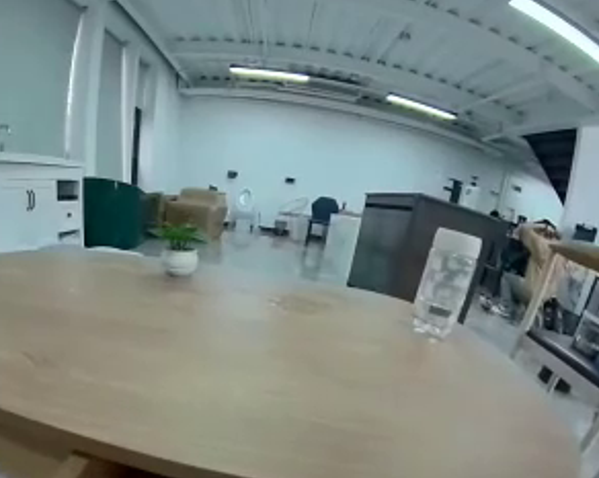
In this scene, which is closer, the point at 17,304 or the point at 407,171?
the point at 17,304

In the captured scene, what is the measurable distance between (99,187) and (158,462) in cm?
287.6

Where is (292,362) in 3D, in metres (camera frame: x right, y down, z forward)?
(-0.004, 0.110, 0.266)

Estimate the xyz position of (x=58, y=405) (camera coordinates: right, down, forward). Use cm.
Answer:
(-15.1, 9.6, 13.6)

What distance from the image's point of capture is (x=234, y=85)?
5407 millimetres

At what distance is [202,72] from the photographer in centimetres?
530.7

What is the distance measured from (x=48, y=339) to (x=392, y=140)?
5956mm

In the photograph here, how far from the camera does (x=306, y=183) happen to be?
18.177 ft

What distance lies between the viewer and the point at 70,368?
0.178 meters

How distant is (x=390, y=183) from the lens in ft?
18.561

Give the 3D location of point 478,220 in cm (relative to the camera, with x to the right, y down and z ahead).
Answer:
(88.3, -13.0, 154.5)

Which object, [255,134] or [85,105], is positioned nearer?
[85,105]

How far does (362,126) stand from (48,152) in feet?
15.217

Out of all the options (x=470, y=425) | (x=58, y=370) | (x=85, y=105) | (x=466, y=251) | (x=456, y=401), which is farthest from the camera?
(x=85, y=105)

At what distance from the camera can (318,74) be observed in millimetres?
5102

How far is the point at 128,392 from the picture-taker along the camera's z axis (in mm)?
168

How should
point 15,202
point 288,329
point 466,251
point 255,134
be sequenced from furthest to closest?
point 255,134
point 15,202
point 466,251
point 288,329

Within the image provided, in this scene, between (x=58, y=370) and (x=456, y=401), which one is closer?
(x=58, y=370)

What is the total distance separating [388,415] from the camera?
0.696ft

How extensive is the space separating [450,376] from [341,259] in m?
3.239

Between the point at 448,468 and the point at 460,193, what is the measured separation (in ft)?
6.557

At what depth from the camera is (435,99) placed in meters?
5.063

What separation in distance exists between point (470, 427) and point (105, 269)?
55.1cm
